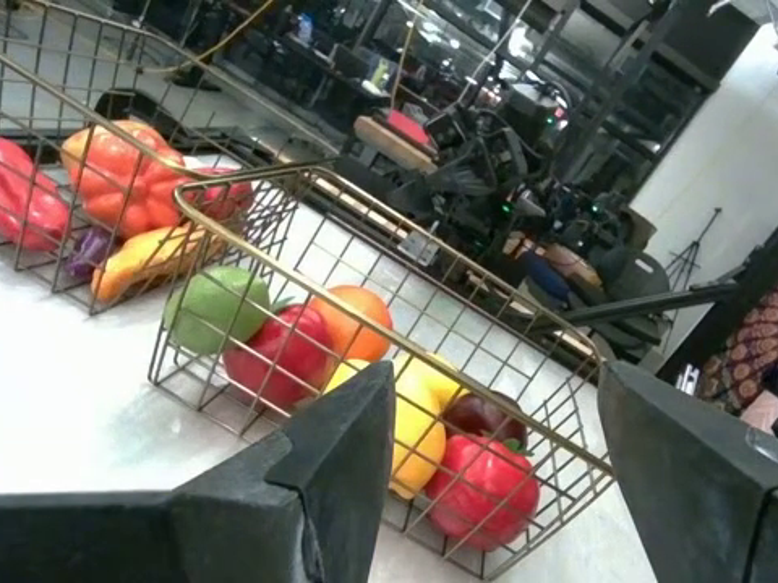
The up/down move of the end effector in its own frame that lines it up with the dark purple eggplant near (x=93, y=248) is 3.1 cm down.
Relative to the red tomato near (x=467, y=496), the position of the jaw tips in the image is higher.
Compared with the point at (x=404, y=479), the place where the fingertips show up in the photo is higher.
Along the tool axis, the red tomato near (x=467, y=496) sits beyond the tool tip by 14.9 cm.
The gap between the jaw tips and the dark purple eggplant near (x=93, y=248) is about 34.1 cm.
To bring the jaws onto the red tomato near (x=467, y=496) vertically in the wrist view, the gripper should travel 15.6 cm down.
